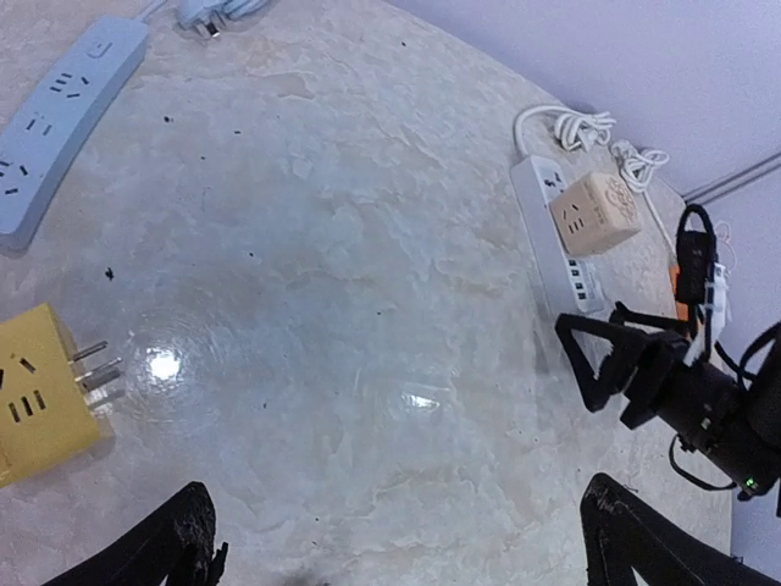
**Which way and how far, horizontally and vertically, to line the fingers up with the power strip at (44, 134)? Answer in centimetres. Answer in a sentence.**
That's 19.2 cm to the left and 9.0 cm up.

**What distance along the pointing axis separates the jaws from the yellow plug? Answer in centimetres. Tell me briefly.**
2.6 cm in the pointing direction.

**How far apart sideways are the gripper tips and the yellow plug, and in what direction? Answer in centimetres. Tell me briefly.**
From here, 13.1 cm to the left.

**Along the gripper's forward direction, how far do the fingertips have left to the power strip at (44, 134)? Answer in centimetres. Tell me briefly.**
13.2 cm forward.

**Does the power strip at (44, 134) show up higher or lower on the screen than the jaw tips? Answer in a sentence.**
In the image, the power strip at (44, 134) appears higher than the jaw tips.

